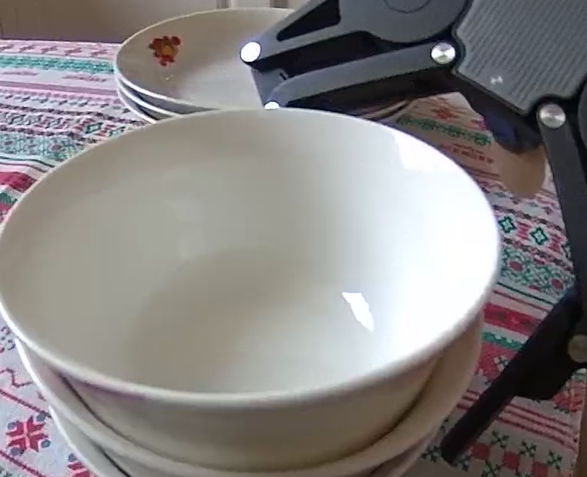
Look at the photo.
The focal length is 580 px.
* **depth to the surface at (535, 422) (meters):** 0.19
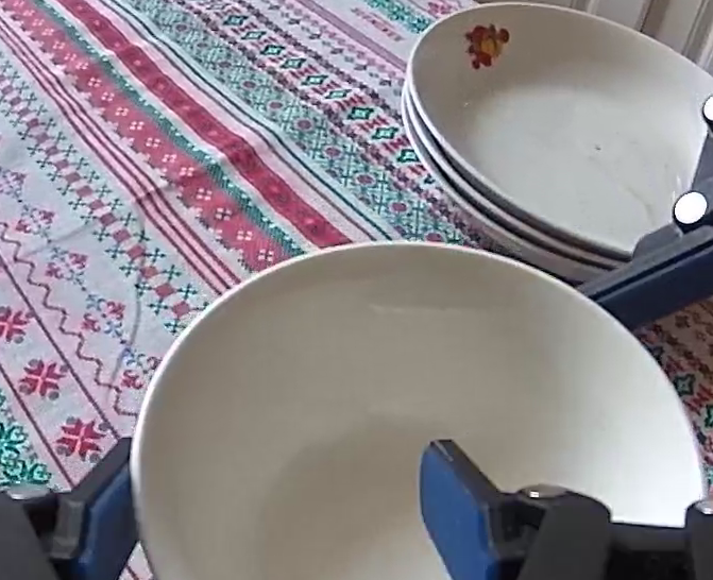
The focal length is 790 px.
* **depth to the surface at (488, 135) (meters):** 0.37
